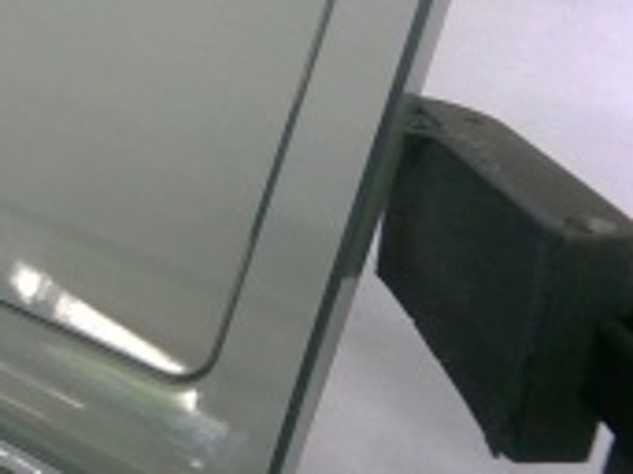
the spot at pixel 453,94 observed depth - 14.8 cm
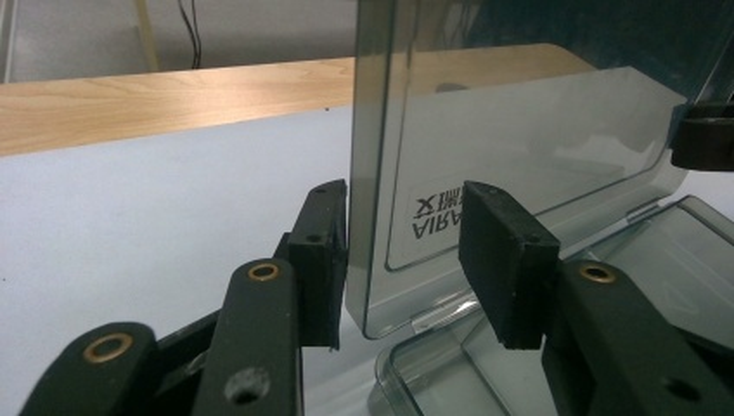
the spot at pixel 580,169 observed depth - 15.8 cm
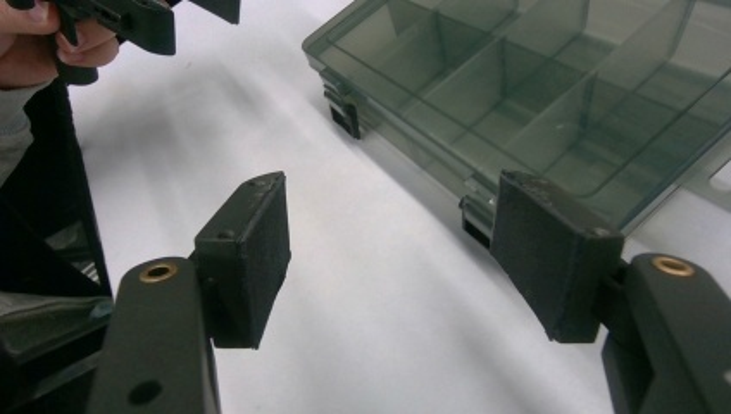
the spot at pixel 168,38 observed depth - 18.5 cm
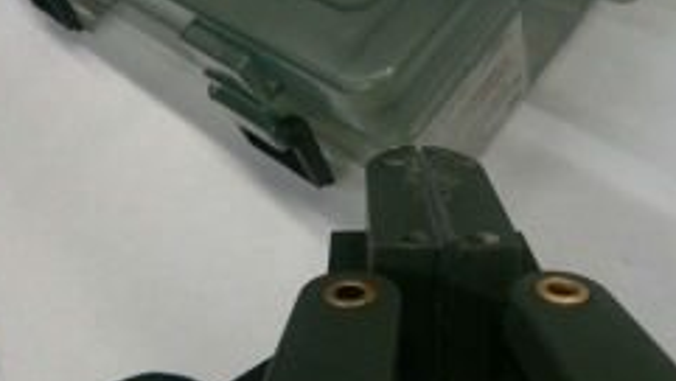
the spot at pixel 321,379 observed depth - 6.1 cm
